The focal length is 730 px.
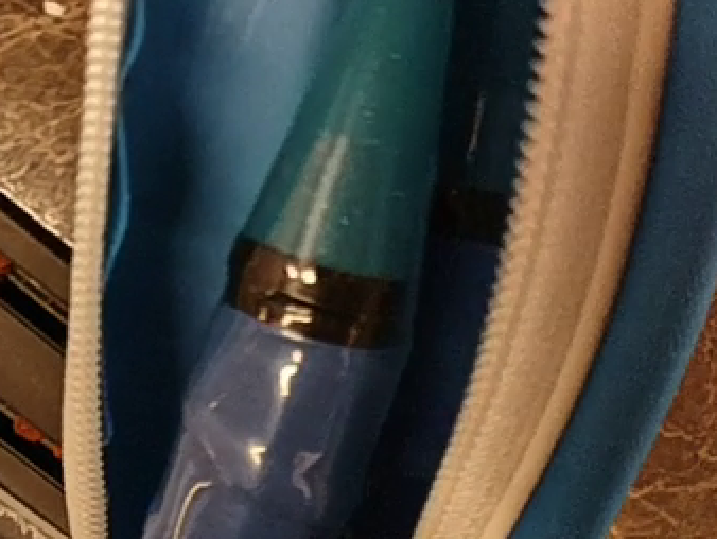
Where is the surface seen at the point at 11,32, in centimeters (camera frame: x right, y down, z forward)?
(-7.7, -5.3, 14.4)

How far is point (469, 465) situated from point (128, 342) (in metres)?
0.046

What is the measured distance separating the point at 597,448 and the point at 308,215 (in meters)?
0.040

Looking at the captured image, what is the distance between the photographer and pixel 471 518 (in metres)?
0.077

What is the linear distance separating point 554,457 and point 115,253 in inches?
2.27

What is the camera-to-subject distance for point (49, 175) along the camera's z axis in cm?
15.0

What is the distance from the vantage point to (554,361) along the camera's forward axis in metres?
0.074

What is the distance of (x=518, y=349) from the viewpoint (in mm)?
74

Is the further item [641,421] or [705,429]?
[705,429]

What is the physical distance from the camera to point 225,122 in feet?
0.271

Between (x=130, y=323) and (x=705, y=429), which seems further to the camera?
(x=705, y=429)

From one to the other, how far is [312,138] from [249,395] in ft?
0.090

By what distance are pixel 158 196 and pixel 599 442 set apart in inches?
2.31

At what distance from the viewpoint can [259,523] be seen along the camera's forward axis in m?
0.076

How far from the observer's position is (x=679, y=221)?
7.0 cm

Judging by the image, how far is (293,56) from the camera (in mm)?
79

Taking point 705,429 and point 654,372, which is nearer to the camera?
point 654,372

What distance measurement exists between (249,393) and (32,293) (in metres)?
0.103

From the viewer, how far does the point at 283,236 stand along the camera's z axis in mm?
74

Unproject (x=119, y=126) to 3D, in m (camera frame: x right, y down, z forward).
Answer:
(-0.028, -0.017, 0.082)

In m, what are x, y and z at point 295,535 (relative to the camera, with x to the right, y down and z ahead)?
(-0.006, 0.029, 0.077)
